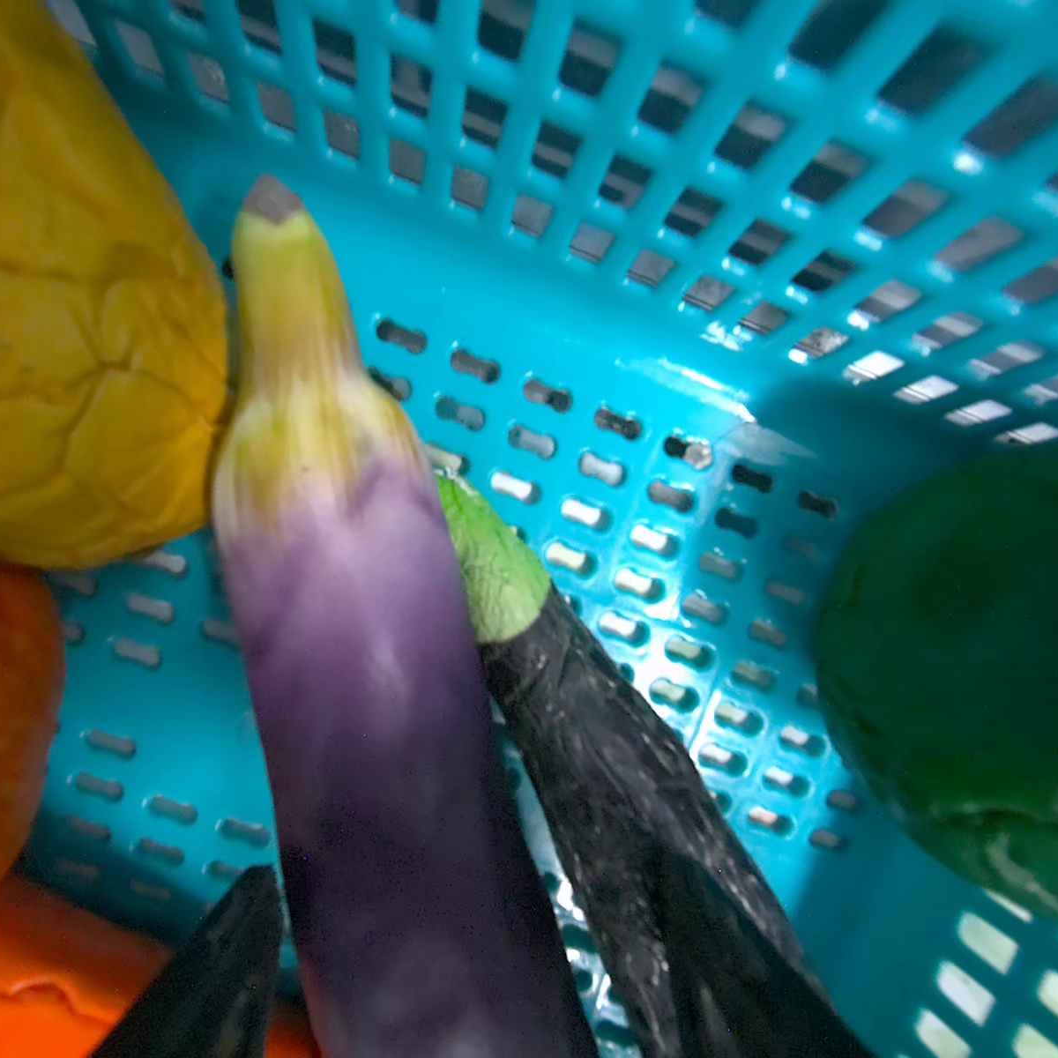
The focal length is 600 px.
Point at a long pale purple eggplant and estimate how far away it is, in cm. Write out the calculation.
Location: (425, 931)
Opposite edges: (247, 668), (466, 606)
Apparent size = sqrt((466 - 247)**2 + (668 - 606)**2) = 228 px
Physical size ~ 3.1 cm
Distance = focal length * physical size / apparent size = 600 * 3.1 / 228 = 8.2 cm
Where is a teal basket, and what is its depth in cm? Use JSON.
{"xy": [748, 255], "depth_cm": 8.5}
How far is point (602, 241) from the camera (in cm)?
9.1
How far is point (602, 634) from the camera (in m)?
0.117
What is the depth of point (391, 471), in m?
0.078
